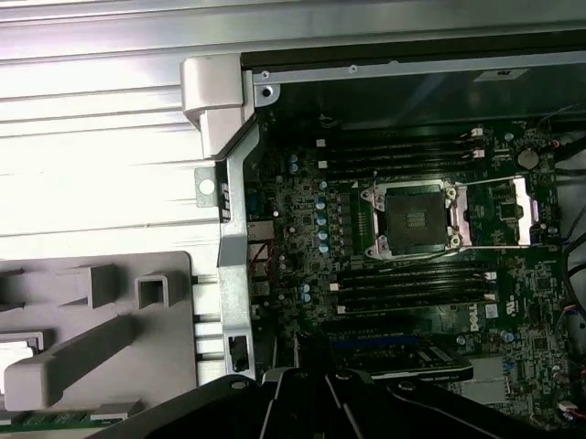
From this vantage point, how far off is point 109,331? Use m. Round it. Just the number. 0.32
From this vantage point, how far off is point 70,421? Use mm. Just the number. 347
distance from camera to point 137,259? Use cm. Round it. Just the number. 37
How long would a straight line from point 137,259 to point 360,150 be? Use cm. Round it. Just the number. 25
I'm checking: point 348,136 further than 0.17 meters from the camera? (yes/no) yes
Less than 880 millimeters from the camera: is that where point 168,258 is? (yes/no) yes
